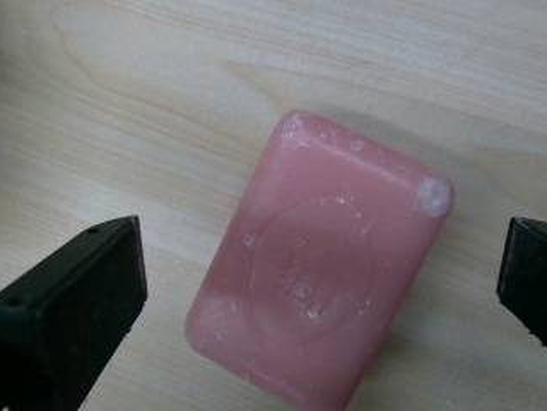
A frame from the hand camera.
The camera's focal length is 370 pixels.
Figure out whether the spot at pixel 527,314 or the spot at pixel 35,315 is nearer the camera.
The spot at pixel 35,315

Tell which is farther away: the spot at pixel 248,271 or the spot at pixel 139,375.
The spot at pixel 139,375

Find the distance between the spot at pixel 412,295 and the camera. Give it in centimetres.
12.0 centimeters

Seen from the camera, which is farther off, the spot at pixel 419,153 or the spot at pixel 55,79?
The spot at pixel 55,79

